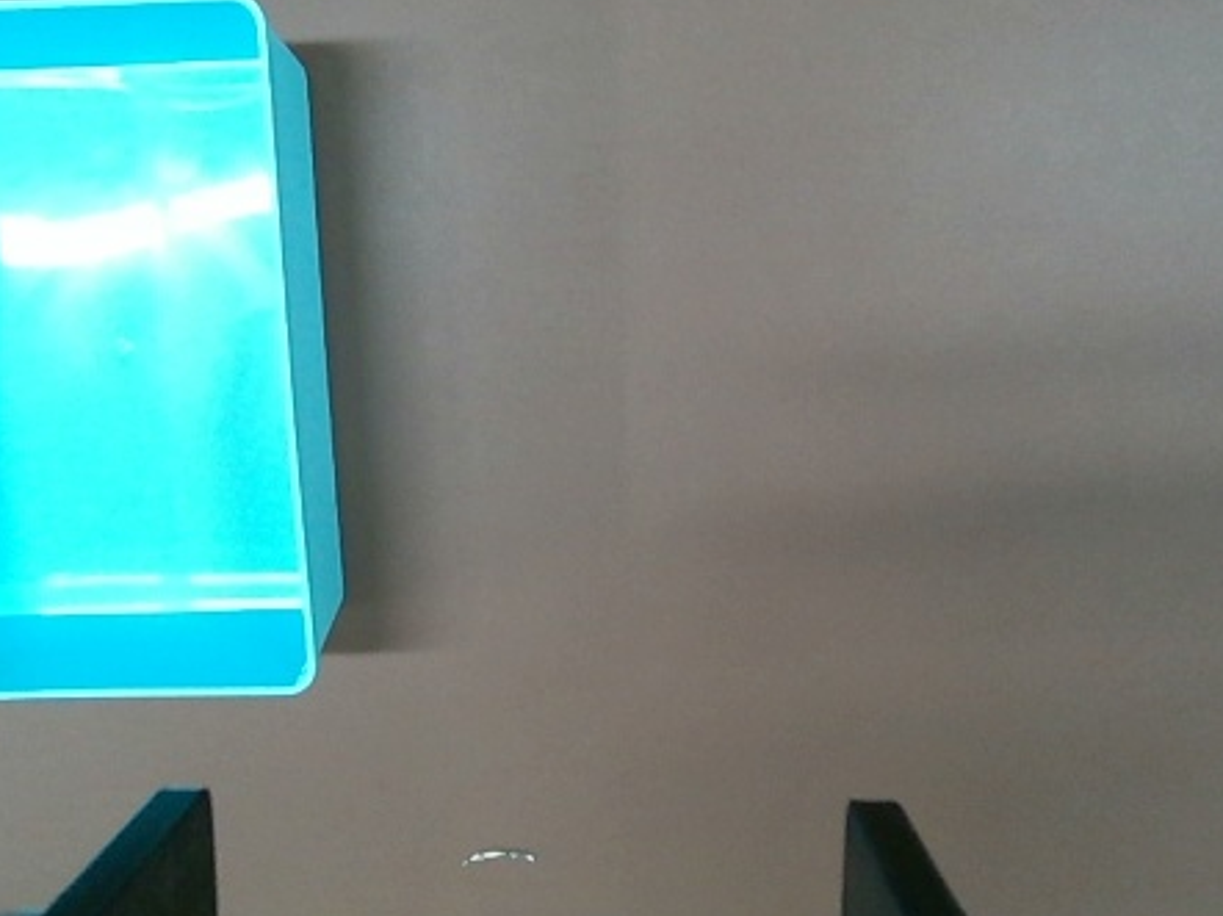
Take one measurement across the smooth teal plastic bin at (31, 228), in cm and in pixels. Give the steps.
Actual size ≈ 32.1 cm
Edges: (8, 1), (57, 694)
Size in pixels = √((57 − 8)² + (694 − 1)²) = 695 px
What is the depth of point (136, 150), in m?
0.57
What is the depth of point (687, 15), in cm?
55.3
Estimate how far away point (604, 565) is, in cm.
60.7
